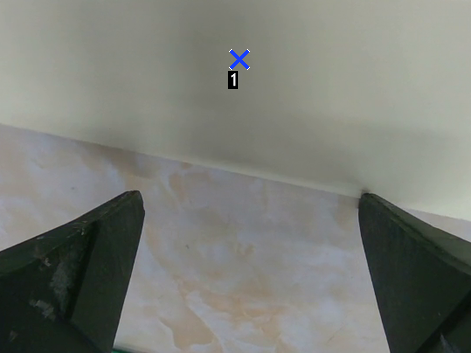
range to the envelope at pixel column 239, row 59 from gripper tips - 56 mm
